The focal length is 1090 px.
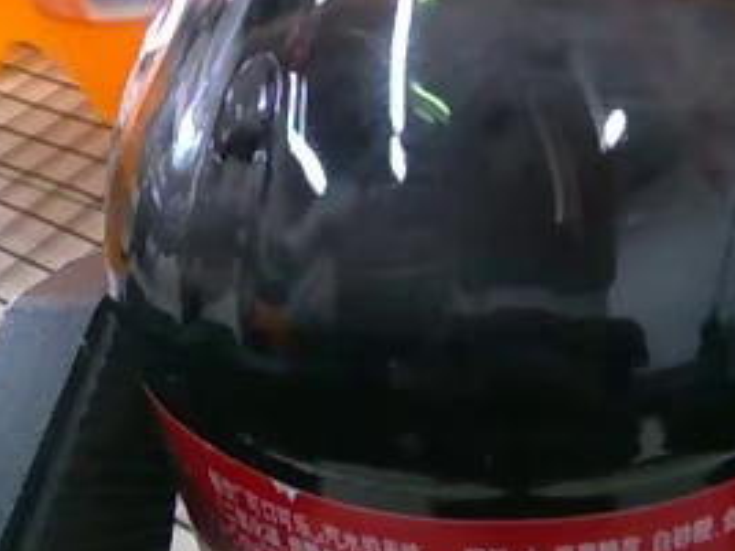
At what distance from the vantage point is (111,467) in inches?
2.82

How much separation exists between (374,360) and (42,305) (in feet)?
0.099

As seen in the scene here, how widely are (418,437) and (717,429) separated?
16 mm

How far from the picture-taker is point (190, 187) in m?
0.066

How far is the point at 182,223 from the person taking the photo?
66 millimetres

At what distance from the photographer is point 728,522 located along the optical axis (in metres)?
0.062

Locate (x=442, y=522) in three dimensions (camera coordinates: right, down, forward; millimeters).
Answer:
(4, 14, 61)

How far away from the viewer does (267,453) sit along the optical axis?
0.064 m

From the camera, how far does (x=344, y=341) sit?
0.196 feet

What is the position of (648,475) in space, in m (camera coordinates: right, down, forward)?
(0.015, 0.011, 0.059)

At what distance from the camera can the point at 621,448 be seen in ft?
0.191

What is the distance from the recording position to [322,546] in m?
0.065

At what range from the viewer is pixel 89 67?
0.899 feet

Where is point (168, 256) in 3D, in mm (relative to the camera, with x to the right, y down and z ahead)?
(-12, -1, 67)
